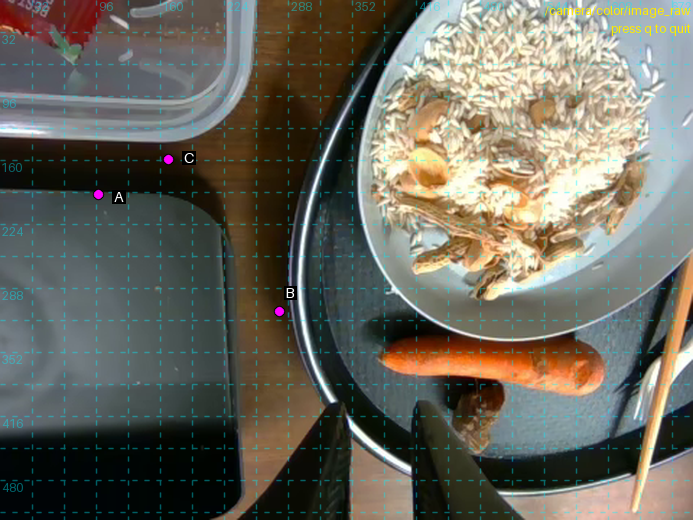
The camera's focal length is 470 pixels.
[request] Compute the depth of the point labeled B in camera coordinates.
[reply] 25 cm
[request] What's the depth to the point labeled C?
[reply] 21 cm
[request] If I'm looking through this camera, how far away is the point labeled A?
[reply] 21 cm
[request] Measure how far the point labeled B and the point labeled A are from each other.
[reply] 10 cm
